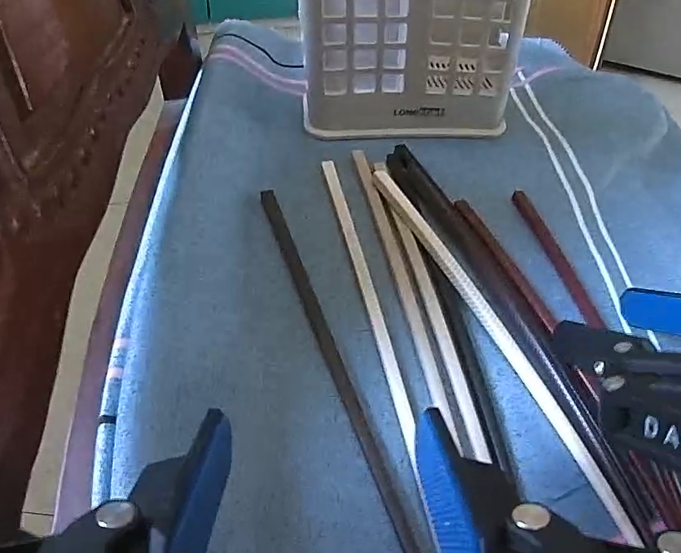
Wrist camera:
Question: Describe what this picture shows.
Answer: A gripper with two fingers is over a cloth-covered surface where several light and dark chopstick-like sticks lie in front of a pale plastic basket with holes.

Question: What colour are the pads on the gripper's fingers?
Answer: Blue

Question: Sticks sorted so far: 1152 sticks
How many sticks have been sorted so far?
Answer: 1152 sticks

Question: the grey slotted utensil holder located at (x=408, y=25) further from lens than the blue cloth located at (x=212, y=278)
Write 1 for yes and 0 for no.
Answer: 1

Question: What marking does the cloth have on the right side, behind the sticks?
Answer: It has a pair of thin white stripes running along it.

